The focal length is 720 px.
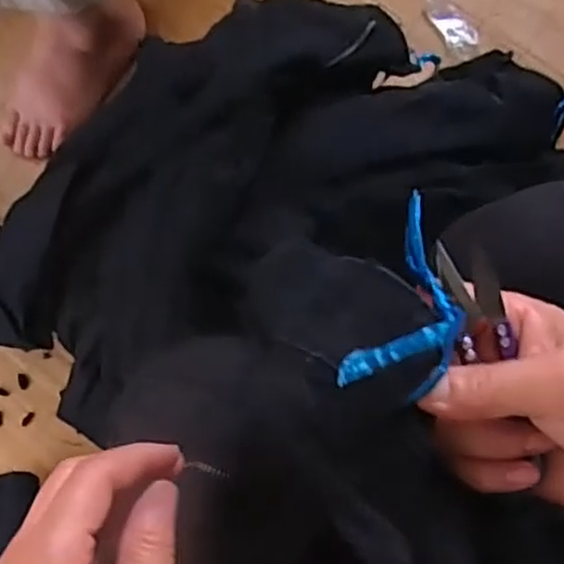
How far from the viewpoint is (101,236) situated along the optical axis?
2.316 feet

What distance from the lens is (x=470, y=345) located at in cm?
27.3

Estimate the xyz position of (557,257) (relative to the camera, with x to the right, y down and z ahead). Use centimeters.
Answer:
(14.9, -1.1, 39.6)

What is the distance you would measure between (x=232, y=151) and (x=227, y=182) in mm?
31

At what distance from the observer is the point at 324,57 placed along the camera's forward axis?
2.488ft

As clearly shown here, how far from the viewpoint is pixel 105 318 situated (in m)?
0.71

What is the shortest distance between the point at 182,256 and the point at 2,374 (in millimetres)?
349

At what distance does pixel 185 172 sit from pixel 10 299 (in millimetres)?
230

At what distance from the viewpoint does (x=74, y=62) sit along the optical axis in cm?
88.3

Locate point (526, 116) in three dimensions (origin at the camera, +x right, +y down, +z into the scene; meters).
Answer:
(0.241, -0.158, 0.743)

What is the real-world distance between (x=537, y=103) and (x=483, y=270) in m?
0.54

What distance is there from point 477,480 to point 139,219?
1.600 ft

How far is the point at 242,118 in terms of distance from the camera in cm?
70.4

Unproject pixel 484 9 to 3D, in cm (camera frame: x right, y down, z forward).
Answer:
(23.2, -30.5, 88.5)

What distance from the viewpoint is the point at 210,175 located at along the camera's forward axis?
0.69 metres

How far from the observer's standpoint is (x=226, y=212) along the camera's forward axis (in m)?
0.67

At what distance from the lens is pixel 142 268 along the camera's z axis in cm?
68.0

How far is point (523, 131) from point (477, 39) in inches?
7.07
